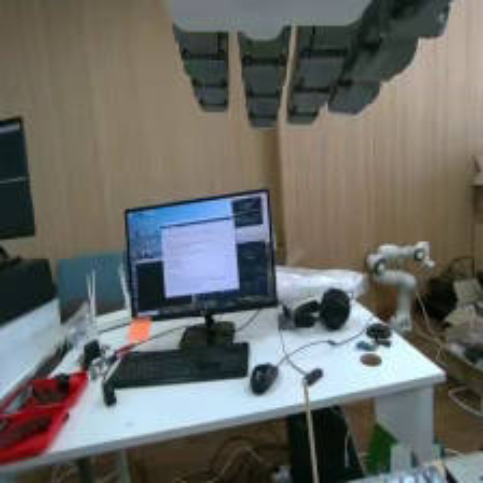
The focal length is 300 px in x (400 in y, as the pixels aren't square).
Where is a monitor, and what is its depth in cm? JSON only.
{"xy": [201, 257], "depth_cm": 108.1}
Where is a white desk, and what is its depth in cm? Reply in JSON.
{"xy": [339, 376], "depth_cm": 81.3}
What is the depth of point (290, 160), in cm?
255.3
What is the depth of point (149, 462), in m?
1.666
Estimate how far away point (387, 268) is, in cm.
260.5
